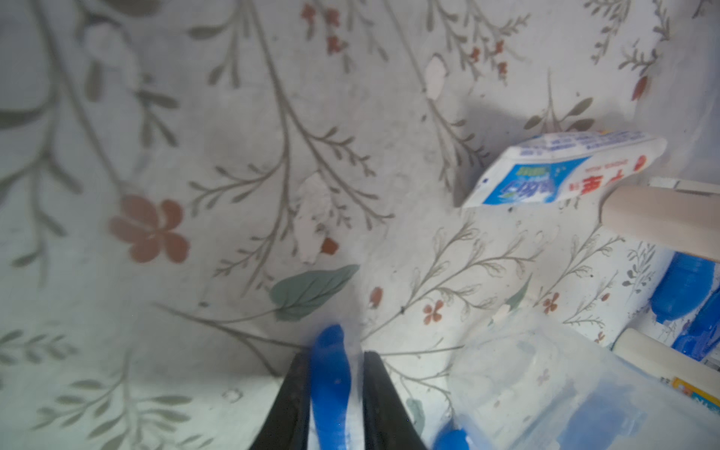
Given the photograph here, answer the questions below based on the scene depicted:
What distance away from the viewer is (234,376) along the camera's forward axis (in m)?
0.09

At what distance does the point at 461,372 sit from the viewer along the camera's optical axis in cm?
12.4

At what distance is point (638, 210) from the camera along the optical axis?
0.398 feet

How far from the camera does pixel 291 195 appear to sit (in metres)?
0.07

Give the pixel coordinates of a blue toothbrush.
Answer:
(330, 374)

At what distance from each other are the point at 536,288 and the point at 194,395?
157 mm

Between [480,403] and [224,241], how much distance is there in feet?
0.43

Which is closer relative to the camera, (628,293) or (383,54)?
(383,54)

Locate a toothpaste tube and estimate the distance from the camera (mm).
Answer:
[561, 174], 90 mm

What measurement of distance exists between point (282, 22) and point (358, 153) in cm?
3.6

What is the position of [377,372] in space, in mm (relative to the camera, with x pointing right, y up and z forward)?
(10, -42, 75)

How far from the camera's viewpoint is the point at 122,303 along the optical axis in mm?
69

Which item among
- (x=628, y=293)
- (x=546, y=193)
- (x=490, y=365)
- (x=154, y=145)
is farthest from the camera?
(x=628, y=293)

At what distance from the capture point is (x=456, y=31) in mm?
77

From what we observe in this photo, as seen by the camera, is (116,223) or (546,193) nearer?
(116,223)

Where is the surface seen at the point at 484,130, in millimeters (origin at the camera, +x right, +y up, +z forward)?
(51, 31, 90)

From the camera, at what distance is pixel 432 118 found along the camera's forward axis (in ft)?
0.27

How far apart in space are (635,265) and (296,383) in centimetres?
21.3

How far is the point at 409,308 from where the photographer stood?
0.339 ft
